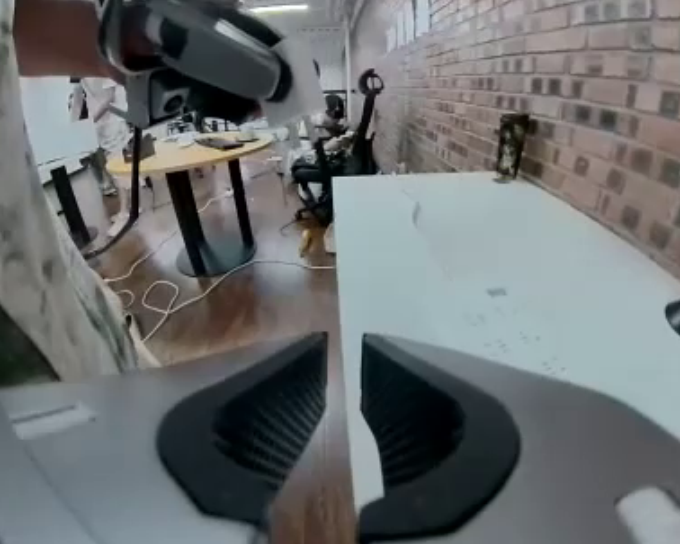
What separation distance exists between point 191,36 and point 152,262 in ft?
6.506

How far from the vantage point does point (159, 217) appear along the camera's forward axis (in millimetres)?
2192

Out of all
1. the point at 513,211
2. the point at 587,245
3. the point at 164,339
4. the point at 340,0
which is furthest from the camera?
the point at 340,0

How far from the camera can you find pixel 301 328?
1.289 meters

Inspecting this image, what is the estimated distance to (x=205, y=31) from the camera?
3.73 inches

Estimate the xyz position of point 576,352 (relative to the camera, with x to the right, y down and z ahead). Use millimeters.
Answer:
(271, 109, 263)

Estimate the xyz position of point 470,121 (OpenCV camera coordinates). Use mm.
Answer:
(544, -593, 928)

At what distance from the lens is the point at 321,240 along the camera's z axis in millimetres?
1863

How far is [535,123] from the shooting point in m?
0.589

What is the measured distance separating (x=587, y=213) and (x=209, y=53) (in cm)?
75.8

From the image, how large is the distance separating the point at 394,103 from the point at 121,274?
2463mm

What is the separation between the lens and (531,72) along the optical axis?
1.748 feet

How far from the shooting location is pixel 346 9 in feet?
10.280

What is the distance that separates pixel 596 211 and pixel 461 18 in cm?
98.3

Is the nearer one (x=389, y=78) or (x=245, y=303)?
(x=245, y=303)

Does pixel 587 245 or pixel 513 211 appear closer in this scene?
pixel 587 245

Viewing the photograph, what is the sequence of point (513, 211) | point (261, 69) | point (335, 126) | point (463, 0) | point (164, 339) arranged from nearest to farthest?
point (261, 69), point (513, 211), point (463, 0), point (164, 339), point (335, 126)

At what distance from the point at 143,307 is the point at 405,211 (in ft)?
4.907

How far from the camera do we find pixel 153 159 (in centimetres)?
103.9

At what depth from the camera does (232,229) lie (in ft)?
6.584

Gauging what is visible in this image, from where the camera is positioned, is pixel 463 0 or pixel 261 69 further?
pixel 463 0

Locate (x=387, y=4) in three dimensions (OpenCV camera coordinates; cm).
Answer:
(44.0, -236.9, 167.4)

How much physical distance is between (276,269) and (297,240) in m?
0.333
